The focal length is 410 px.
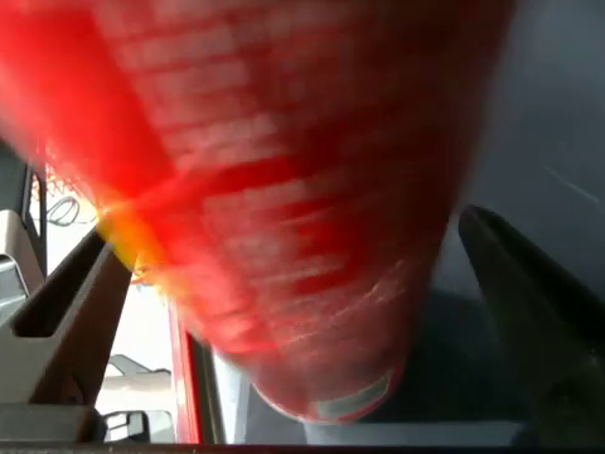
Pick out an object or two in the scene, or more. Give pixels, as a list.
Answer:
- red can [277, 189]

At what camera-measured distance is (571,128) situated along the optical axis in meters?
0.244

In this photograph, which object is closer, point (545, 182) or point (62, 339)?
point (62, 339)

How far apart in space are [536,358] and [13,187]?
446mm

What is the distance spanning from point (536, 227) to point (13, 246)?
0.393 m

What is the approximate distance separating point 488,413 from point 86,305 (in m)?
0.157

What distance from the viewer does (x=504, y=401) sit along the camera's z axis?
6.68 inches

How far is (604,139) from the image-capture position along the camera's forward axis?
0.237 meters

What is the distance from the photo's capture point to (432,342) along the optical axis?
18.4 centimetres

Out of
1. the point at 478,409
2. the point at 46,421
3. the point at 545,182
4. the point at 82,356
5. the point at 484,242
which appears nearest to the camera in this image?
the point at 46,421

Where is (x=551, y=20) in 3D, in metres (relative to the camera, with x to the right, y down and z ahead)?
(0.177, -0.147, 0.301)

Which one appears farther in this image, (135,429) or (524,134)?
(135,429)

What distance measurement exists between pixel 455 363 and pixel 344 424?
54 mm

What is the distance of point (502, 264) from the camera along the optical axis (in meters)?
0.101

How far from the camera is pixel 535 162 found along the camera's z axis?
232 mm

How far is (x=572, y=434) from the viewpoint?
80 millimetres

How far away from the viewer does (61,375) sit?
7.2 centimetres

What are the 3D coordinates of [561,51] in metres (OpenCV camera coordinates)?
(0.171, -0.117, 0.281)
